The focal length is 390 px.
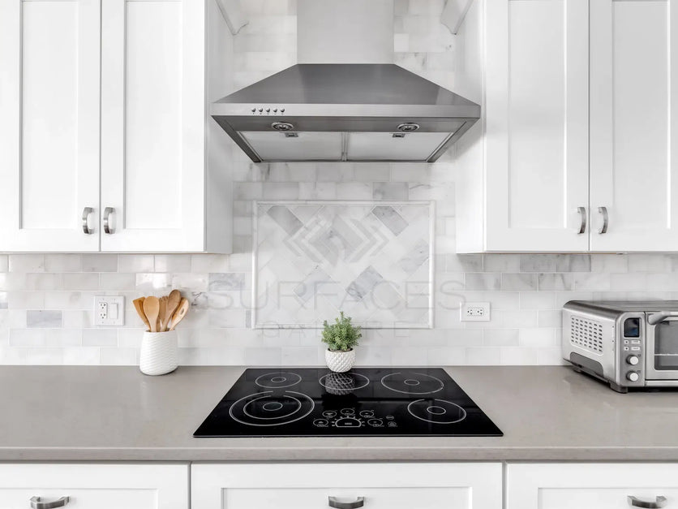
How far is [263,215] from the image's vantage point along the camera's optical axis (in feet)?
5.66

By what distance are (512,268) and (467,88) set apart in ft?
2.57

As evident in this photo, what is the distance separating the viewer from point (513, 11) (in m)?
1.38

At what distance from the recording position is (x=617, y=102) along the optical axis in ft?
4.57

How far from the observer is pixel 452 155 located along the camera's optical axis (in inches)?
67.8

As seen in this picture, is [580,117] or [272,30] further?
[272,30]

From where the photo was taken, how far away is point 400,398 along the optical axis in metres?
1.35

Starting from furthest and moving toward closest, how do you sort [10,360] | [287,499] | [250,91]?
[10,360] → [250,91] → [287,499]

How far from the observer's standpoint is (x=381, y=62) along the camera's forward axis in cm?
147

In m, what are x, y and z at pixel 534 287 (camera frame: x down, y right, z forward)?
(0.15, 0.87, 1.73)

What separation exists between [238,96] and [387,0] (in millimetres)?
720

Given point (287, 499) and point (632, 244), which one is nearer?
point (287, 499)

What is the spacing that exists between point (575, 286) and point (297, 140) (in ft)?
4.48

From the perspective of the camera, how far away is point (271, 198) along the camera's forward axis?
1720mm

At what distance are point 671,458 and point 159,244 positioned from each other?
1.64 meters

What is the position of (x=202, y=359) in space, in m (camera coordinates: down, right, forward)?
(0.46, -0.60, 1.71)

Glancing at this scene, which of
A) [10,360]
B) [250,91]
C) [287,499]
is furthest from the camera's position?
[10,360]

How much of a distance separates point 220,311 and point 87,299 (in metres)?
0.59

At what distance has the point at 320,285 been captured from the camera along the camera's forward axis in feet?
5.67

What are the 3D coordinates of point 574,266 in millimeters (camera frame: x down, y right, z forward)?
(54, 1045, 1731)

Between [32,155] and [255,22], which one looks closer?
[32,155]

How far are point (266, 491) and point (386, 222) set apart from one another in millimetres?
1119

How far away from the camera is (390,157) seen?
5.42 ft
